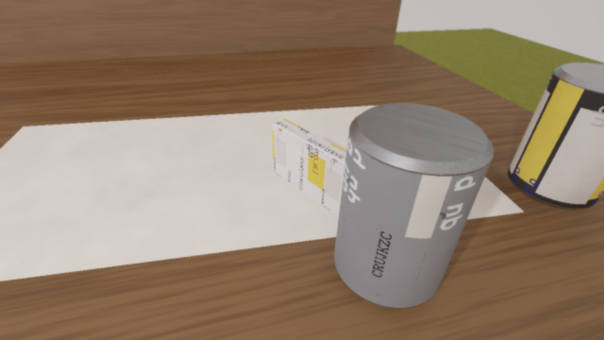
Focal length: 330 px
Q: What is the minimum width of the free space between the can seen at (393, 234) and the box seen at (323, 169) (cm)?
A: 2.0
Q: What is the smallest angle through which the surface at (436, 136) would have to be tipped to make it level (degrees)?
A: 0
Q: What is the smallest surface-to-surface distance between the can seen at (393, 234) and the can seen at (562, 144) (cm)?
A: 13.1
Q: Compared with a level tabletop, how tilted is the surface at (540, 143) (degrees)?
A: 90
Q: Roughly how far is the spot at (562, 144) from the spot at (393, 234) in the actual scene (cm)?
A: 19.8
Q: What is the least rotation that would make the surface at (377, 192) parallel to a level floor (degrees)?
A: 90
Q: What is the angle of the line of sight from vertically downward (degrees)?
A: 55
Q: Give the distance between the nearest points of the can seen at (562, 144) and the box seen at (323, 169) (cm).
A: 16.4
